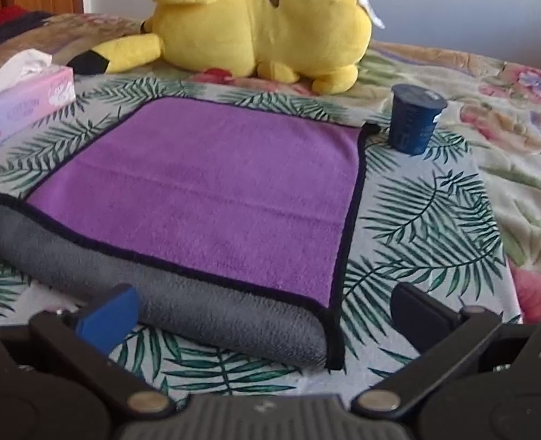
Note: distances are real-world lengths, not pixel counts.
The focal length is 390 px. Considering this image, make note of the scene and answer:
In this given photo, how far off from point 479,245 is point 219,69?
0.483 metres

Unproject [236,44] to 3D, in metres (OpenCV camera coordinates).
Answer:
(-0.055, -0.281, 0.587)

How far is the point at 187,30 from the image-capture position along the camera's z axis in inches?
22.61

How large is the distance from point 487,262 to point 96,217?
334 millimetres

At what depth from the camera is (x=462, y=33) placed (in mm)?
1322

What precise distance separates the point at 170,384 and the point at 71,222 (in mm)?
167

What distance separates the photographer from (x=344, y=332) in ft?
0.806

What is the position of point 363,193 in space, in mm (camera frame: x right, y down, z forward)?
(88, -24, 364)

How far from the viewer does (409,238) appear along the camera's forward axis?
1.046 ft

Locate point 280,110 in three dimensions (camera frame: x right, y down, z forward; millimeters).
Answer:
(13, -140, 491)

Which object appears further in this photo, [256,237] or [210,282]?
[256,237]

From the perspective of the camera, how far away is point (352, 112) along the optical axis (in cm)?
50.3

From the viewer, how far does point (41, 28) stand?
0.743 metres

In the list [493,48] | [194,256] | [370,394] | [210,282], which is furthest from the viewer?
[493,48]

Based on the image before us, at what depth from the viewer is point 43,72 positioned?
42.9 centimetres

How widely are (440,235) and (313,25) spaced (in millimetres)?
397

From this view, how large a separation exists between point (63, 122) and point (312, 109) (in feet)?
1.068

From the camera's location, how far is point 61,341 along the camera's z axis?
0.240 ft

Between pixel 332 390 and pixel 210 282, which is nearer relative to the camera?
pixel 332 390

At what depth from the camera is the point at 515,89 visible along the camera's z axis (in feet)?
2.264

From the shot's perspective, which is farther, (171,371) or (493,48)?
(493,48)

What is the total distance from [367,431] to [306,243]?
252mm

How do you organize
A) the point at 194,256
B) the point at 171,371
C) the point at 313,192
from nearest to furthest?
the point at 171,371 < the point at 194,256 < the point at 313,192
